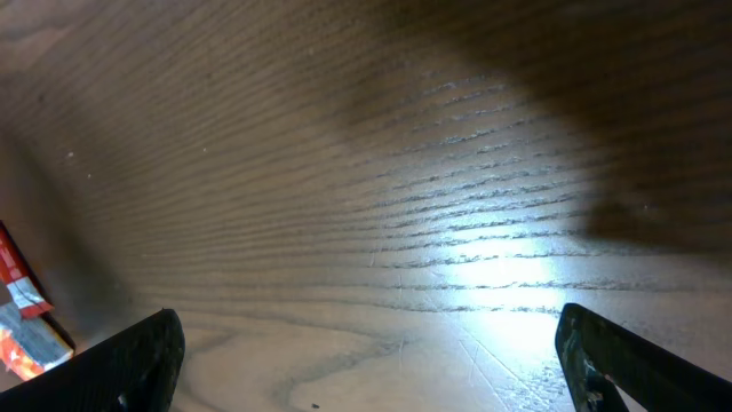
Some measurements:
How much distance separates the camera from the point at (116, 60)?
Somewhere near 7.0in.
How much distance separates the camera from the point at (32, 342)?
Somewhere near 12.5in.
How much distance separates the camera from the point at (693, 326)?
Somewhere near 4.3in.
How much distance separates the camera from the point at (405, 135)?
Somewhere near 5.0in.
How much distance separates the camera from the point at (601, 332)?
Somewhere near 3.1in.
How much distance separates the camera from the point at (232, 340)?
Somewhere near 8.5in.
